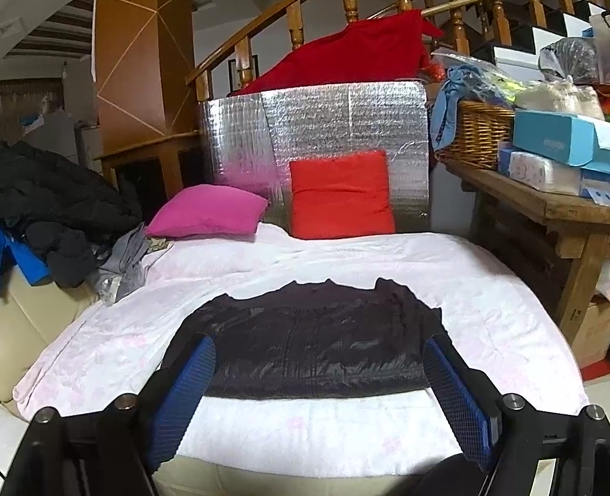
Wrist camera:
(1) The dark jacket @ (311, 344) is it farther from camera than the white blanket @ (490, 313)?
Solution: No.
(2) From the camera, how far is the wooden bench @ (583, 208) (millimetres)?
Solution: Approx. 476 mm.
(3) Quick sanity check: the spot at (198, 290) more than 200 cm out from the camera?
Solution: No.
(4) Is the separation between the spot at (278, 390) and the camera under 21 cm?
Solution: No.
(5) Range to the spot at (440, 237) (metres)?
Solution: Approx. 1.016 m.
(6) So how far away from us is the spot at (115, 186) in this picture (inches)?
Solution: Approx. 46.0 in.
